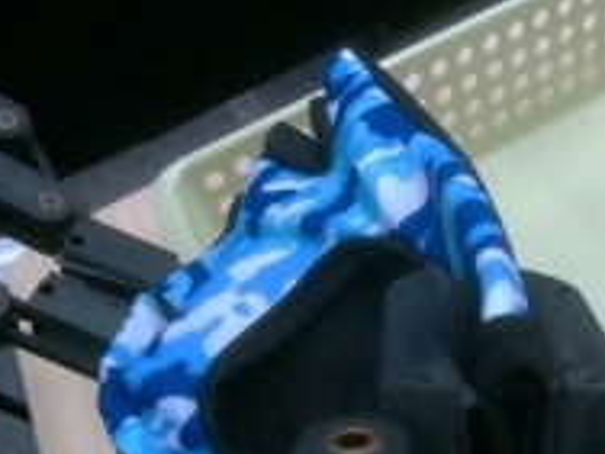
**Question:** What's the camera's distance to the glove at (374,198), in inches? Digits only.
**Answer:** 4.0

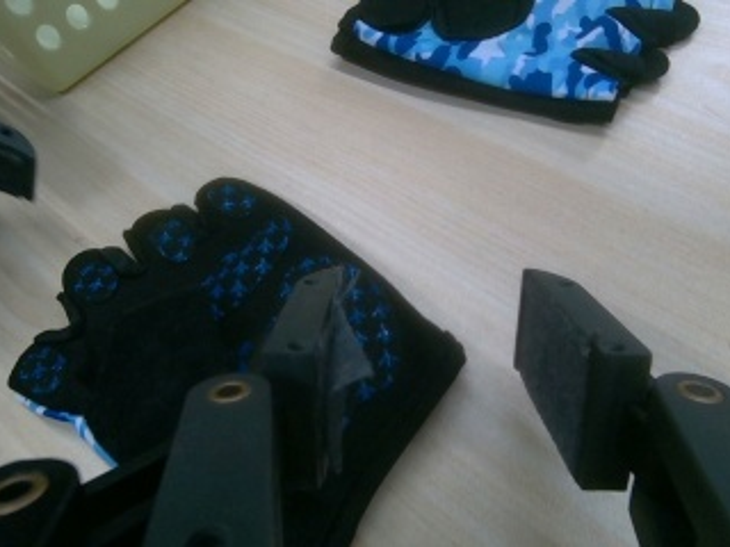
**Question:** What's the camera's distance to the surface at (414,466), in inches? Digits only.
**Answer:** 4.7

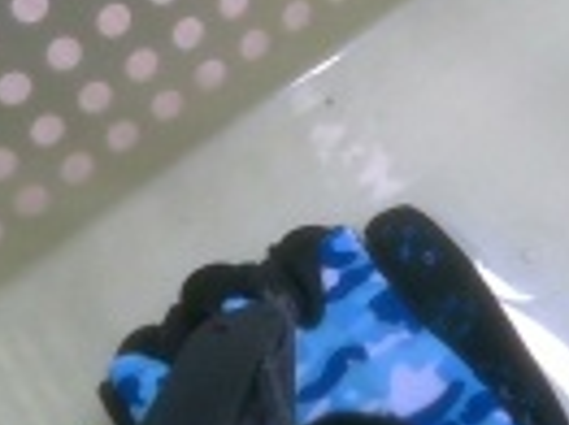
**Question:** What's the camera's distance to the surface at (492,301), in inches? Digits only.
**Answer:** 8.4

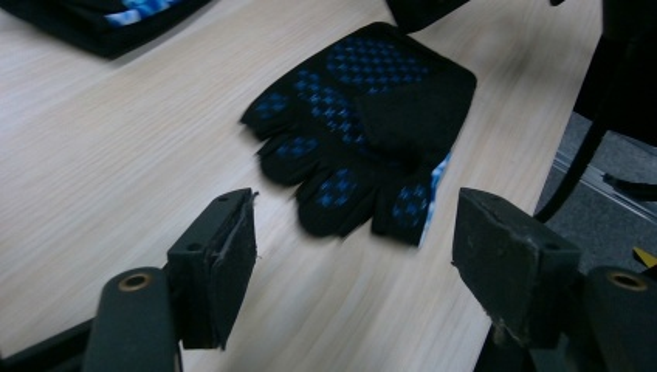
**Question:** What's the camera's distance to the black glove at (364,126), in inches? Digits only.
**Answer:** 5.9

